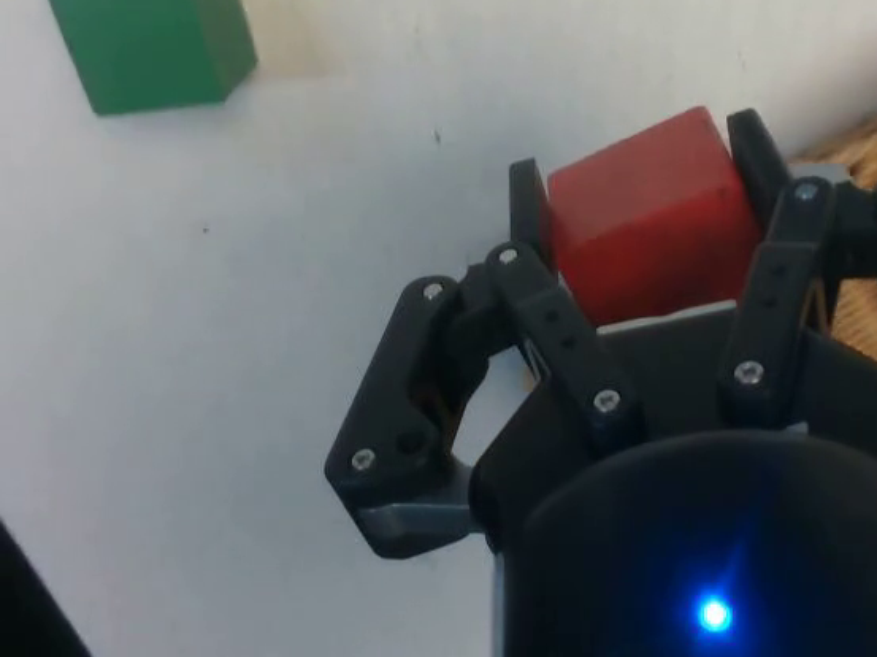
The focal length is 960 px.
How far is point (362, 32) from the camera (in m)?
0.380
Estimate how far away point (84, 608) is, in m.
0.566
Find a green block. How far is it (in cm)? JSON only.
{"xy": [153, 23], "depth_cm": 33.1}
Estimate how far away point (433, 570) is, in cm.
54.2
